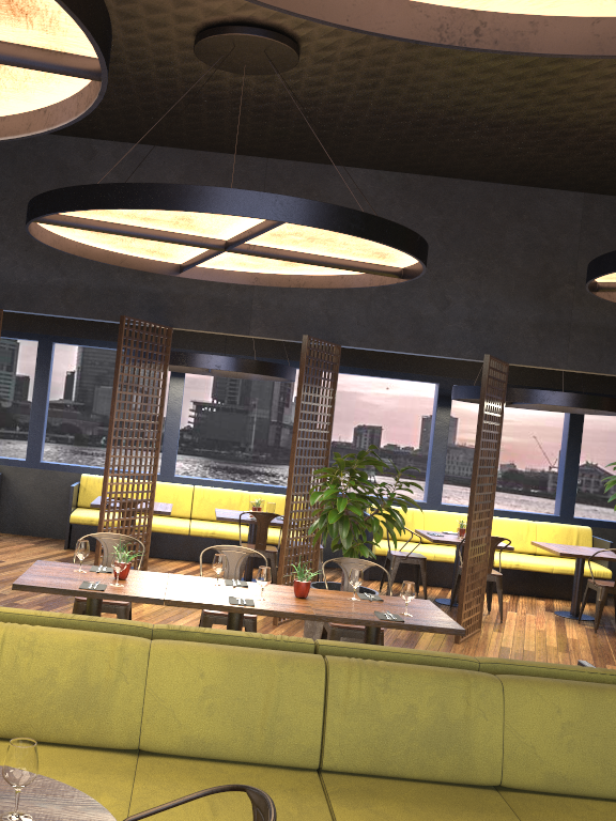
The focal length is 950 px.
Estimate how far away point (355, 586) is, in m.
6.23
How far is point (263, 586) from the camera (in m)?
5.88
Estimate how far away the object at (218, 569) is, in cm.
626.3
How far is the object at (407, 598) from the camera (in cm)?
594.0
